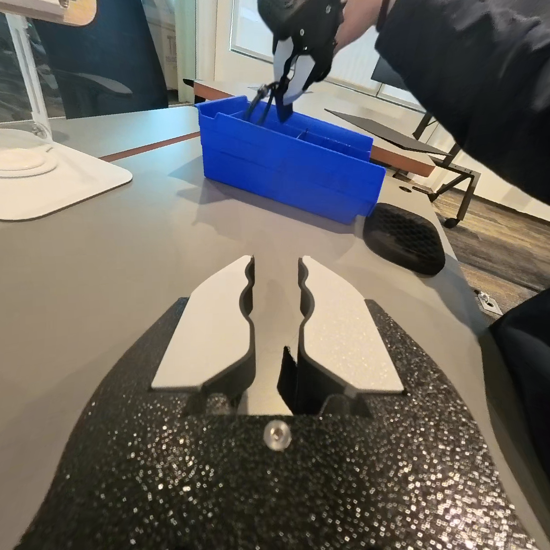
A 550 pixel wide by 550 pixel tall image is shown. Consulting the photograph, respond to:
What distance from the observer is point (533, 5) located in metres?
0.282

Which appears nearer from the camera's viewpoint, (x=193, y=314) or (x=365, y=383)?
(x=365, y=383)

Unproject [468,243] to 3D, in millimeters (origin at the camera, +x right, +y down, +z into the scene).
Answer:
(1896, -305, 2261)

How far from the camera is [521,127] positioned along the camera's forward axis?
10.41 inches

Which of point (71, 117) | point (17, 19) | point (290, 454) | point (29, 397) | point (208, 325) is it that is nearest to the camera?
point (290, 454)

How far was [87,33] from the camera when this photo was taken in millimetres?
805

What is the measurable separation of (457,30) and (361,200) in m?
0.202

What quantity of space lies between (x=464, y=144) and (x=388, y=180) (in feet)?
1.091

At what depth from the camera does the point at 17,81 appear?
2188 millimetres

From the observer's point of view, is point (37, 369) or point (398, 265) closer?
point (37, 369)

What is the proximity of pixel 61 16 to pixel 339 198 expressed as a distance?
1.317 feet

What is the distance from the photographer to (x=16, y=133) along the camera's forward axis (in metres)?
0.343

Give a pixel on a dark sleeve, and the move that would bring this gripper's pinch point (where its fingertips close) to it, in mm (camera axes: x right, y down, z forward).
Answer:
(464, 74), offset (226, -230, 132)

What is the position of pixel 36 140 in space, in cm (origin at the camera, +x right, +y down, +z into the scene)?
(-35.2, -19.9, 34.1)

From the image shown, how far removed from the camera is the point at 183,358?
0.070 m

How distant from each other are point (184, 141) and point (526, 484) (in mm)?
669

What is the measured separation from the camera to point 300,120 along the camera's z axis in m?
0.476

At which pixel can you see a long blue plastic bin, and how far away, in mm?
(291, 166), 343 mm

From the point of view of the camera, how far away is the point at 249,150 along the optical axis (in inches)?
13.49
